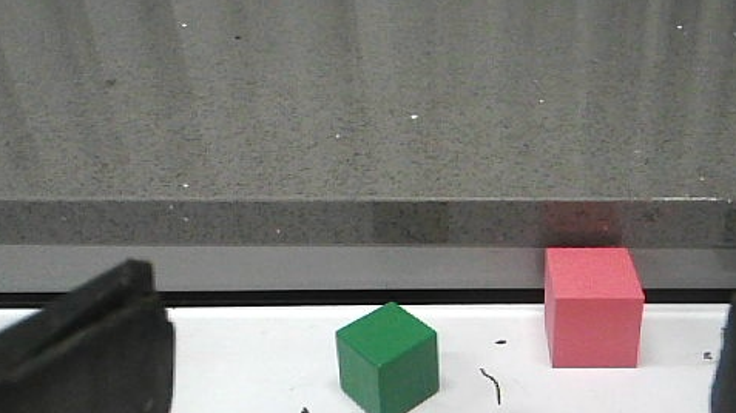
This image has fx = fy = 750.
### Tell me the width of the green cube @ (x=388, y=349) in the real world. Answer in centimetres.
7.0 cm

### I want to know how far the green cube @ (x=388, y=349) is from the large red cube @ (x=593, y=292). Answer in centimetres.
14.0 cm

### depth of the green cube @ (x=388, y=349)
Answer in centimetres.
47.3 cm

